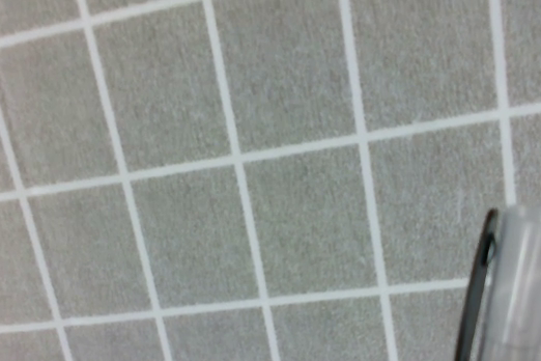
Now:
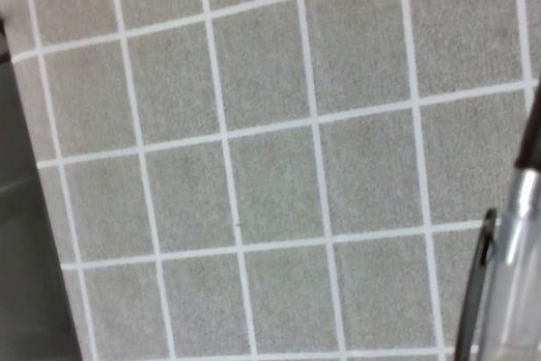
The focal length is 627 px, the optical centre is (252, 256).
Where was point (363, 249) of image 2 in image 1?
[20, 57]
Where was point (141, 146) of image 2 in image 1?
out of view
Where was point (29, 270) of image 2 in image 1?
out of view
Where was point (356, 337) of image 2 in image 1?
[32, 171]
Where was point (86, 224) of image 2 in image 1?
out of view
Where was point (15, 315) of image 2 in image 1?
out of view
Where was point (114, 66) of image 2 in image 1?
out of view
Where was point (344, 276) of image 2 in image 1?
[6, 95]
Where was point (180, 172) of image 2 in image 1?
out of view
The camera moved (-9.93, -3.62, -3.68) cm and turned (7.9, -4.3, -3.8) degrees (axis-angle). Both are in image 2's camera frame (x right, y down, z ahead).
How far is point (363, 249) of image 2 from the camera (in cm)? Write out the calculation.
Same point in image 1: (20, 57)
Lens distortion: small
With the camera's turn undone = (20, 57) rotated by (-7.9, 4.3, 3.8) degrees = (89, 140)
Parallax in x = 89 − 363 = -274 px
Pixels from centre = 89 − 252 = -163 px
Depth = (focal length × move right − pixels from centre × move ahead) / parallax = (627 × (-9.93) − (-163) × (-3.68)) / (-274) = (-6226.11 − 599.84) / (-274) = -6825.95 / (-274) = 24.9 cm
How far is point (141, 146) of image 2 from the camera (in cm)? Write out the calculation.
Same point in image 1: out of view, so can't triangulate
Depth by eye ≈ 27.4 cm
